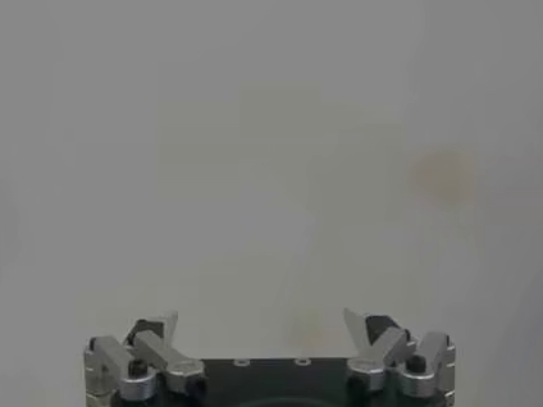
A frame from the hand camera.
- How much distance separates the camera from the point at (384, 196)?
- 418 mm
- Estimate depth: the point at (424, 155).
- 415 mm
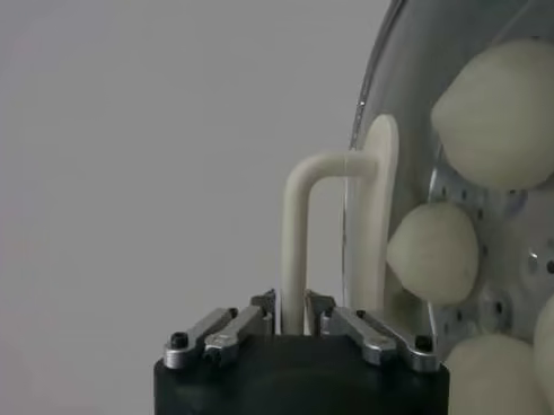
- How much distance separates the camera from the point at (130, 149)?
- 522 mm
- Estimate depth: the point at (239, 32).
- 512 mm
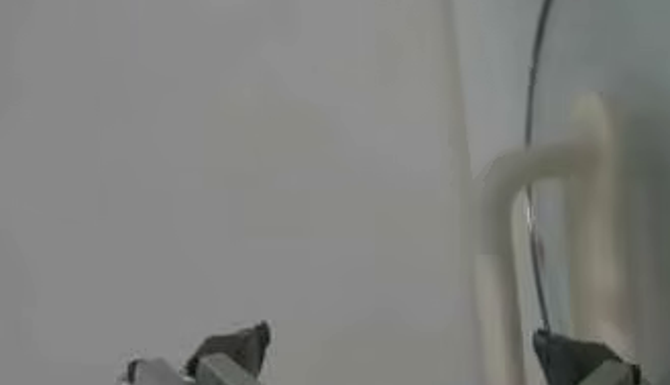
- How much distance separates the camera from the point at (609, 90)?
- 267 mm
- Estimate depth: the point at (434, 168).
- 547 mm
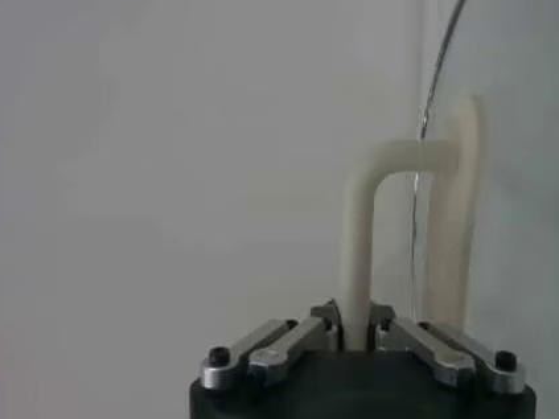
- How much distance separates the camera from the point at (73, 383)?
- 648 mm
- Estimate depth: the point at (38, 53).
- 476 mm
